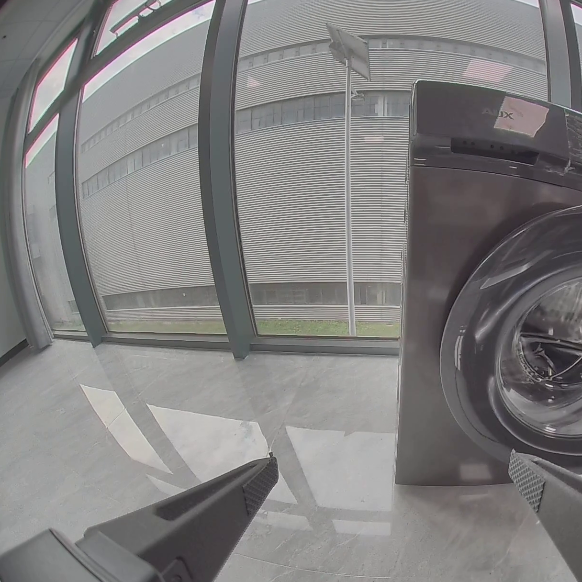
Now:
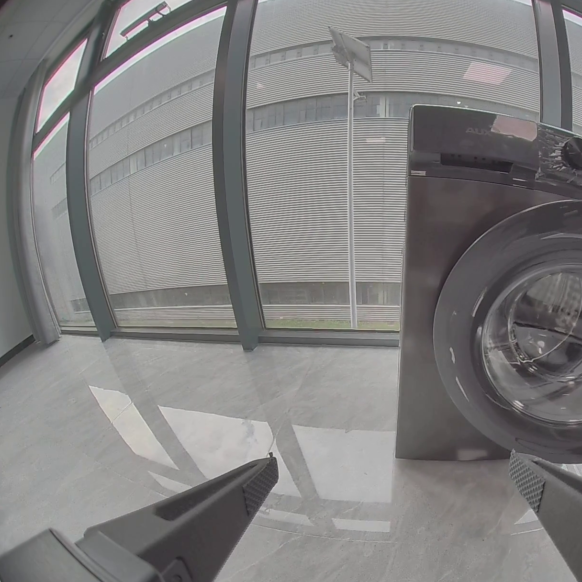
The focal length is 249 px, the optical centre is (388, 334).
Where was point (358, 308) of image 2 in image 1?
[356, 309]
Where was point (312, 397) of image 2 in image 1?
[305, 412]
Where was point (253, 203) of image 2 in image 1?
[248, 203]
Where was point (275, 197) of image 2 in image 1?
[270, 197]
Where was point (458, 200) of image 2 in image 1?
[473, 197]
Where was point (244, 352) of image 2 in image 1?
[235, 361]
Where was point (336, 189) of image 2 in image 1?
[331, 188]
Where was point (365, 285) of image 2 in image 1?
[363, 285]
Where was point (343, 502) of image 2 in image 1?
[338, 533]
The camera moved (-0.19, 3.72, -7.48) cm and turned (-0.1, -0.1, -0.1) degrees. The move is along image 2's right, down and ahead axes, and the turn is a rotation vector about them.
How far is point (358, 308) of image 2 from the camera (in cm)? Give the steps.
Match in image 1: (356, 309)
Lens distortion: small
Without the rotation = (356, 309) rotated by (0.1, 0.1, 0.1) degrees = (356, 309)
Disparity in x = 356 - 358 = -2 px, too small to triangulate
Depth by eye ≈ 128.0 cm
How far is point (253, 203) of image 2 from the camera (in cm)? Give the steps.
Match in image 1: (248, 203)
Lens distortion: too large to triangulate
Depth by eye ≈ 104.1 cm
